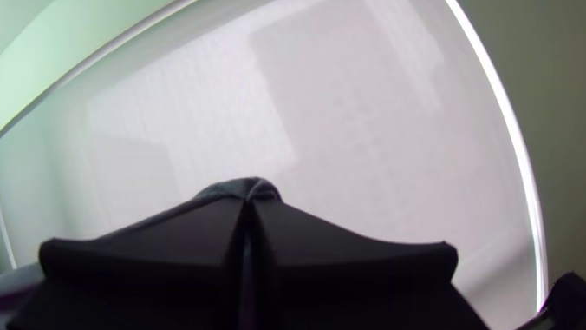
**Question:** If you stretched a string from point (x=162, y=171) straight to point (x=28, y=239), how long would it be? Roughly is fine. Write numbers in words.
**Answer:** seventy-two centimetres

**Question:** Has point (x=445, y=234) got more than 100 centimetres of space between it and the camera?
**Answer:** no

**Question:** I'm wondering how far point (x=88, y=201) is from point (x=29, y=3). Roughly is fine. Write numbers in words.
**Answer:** seventy-three centimetres

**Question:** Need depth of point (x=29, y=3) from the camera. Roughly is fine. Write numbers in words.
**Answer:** sixty-one centimetres

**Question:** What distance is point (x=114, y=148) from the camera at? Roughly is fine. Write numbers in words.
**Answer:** seventy-four centimetres

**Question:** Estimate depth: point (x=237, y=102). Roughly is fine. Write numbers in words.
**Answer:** seventy-one centimetres

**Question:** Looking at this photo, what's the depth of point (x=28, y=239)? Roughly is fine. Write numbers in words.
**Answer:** seventy-eight centimetres

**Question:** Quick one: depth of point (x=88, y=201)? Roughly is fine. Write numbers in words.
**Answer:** seventy-five centimetres

